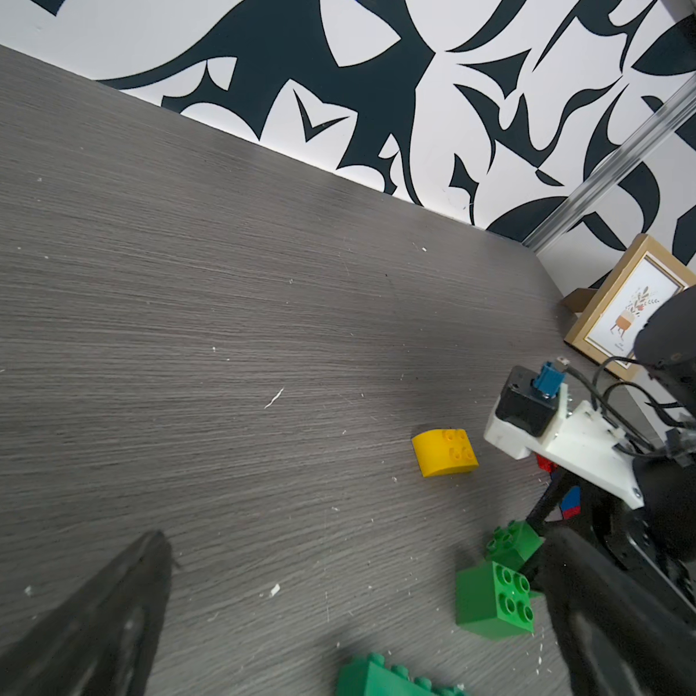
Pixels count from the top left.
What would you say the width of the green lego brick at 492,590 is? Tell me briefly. 4.8 cm, roughly.
